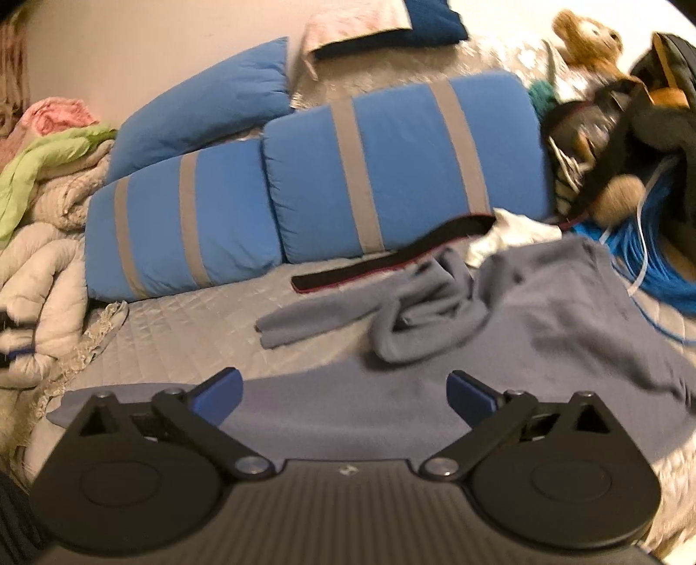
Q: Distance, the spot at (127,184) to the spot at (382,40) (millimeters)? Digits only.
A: 701
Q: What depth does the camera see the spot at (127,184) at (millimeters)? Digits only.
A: 653
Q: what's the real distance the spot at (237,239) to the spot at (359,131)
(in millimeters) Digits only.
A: 331
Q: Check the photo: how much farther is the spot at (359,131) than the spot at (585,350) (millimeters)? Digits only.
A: 314
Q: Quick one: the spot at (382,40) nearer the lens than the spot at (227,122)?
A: yes
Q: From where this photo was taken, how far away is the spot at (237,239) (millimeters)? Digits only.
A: 647
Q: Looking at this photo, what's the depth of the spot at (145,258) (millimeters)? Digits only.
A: 668
